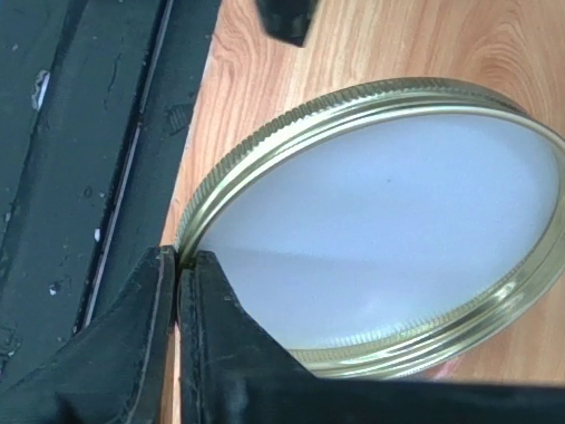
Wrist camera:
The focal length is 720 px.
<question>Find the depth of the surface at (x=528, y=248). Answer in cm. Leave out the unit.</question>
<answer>16.4</answer>
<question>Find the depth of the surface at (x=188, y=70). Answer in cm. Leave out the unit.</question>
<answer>45.3</answer>
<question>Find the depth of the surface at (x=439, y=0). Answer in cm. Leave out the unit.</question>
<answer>42.9</answer>
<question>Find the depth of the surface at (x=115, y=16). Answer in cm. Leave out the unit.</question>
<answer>45.2</answer>
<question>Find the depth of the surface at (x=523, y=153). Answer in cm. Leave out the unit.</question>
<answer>14.4</answer>
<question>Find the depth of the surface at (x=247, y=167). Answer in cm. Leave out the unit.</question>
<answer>12.7</answer>
